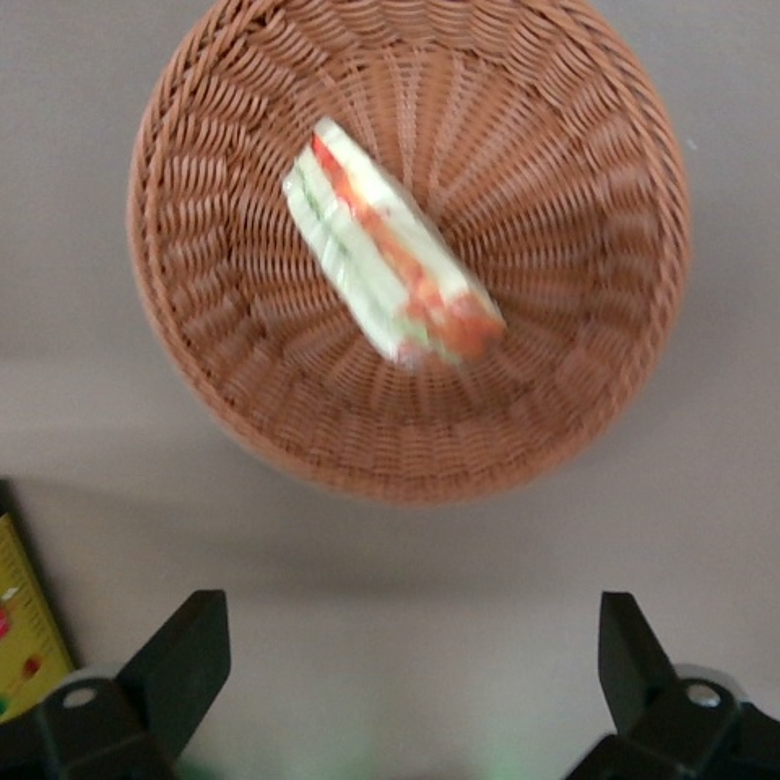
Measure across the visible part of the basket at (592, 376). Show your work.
Physical size ≈ 28.8 cm
Opposite edges: (132, 252), (688, 252)
Size in the image = 688 − 132 = 556 px
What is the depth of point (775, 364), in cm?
40.3
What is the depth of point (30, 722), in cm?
10.1
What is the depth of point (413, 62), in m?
0.329
